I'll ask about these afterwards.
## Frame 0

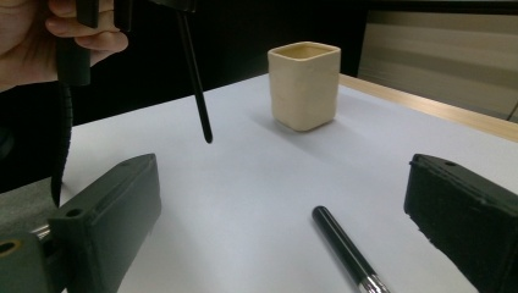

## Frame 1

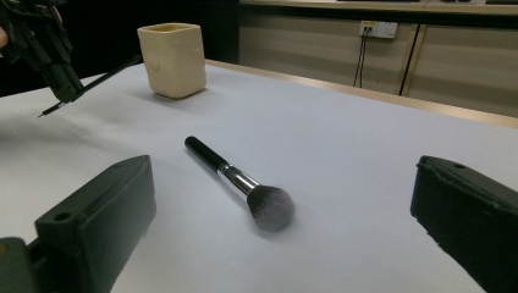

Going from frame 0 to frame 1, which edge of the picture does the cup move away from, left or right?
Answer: right
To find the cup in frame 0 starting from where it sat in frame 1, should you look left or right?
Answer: right
